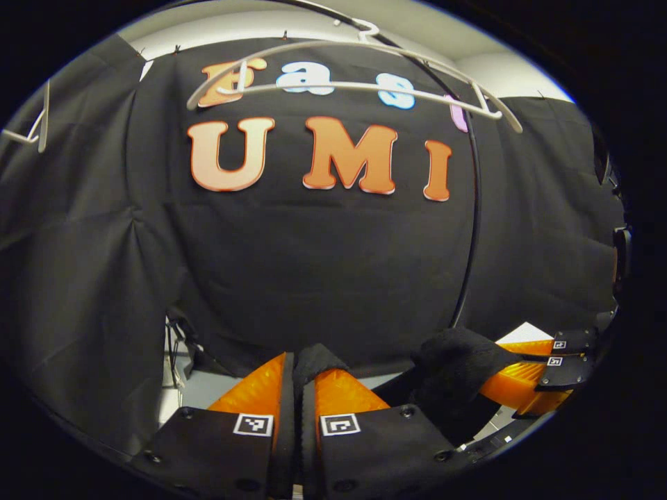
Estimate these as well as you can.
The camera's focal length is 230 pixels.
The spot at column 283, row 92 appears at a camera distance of 595 mm.
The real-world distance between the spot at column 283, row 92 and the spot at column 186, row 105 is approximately 373 mm.
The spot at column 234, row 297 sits 713 mm from the camera.
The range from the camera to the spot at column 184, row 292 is 681 mm.
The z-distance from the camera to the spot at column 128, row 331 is 441 mm.
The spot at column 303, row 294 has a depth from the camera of 756 mm.
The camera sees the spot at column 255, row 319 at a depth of 747 mm.
